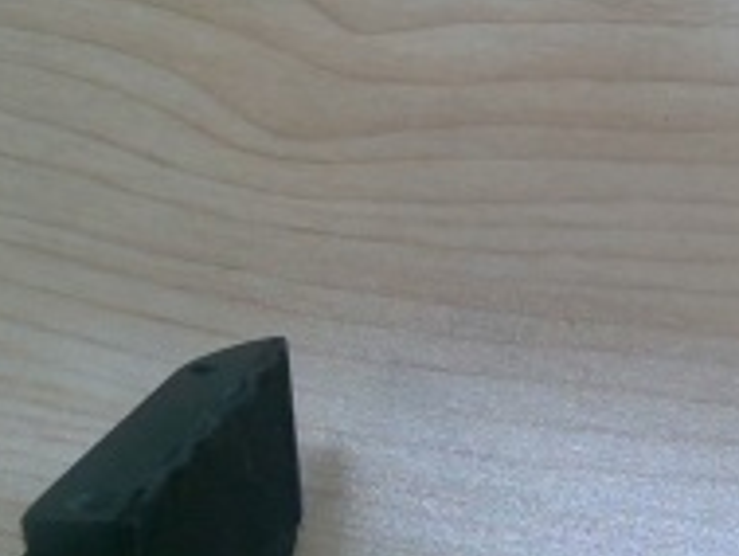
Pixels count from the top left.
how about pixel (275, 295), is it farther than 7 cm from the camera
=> Yes.
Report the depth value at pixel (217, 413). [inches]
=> 3.1 in.
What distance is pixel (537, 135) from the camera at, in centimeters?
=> 13.5 cm.
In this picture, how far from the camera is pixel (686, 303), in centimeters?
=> 11.5 cm.
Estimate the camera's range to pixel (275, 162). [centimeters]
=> 14.0 cm.
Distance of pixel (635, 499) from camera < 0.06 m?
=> No.
